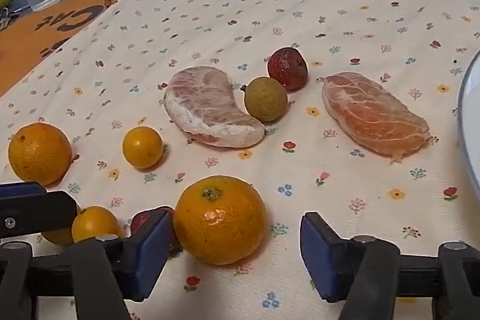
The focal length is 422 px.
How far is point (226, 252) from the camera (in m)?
0.167
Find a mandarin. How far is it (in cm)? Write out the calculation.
Pixel: (221, 219)
Edge pixels: (204, 178), (237, 263)
Apparent size = sqrt((237 - 204)^2 + (263 - 178)^2) = 91 px
Real size ≈ 3.9 cm
Depth = focal length * real size / apparent size = 422 * 3.9 / 91 = 18.1 cm
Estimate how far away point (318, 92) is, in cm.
25.6
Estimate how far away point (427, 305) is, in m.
0.131
